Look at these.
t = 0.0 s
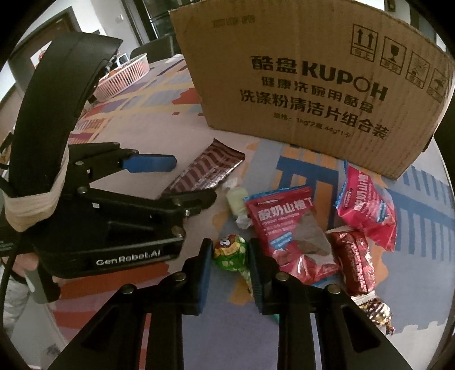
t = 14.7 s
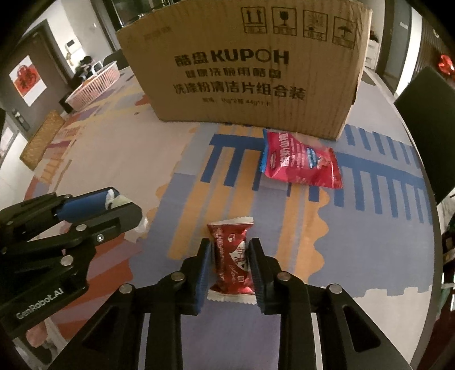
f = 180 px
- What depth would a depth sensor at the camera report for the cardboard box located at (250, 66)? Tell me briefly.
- Roughly 11.5 cm.
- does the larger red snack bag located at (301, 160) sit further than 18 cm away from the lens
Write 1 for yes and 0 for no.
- 0
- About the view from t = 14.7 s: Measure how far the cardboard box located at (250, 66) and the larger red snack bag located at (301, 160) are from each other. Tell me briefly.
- Straight line: 8.9 cm.
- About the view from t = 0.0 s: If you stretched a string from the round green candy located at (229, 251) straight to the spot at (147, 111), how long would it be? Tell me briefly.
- Close to 30.0 cm.
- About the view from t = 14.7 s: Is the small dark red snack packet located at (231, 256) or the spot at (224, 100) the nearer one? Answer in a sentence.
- The small dark red snack packet located at (231, 256) is nearer.
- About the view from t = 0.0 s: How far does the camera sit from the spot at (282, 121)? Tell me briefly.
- About 14.6 cm from the camera.
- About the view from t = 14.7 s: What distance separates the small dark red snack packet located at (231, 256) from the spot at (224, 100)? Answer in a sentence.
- I'd say 14.6 cm.
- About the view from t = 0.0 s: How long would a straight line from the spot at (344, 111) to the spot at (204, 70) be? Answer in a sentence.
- It's about 12.4 cm.
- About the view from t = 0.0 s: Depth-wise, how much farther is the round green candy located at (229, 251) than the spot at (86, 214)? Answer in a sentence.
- The gap is 4.1 cm.
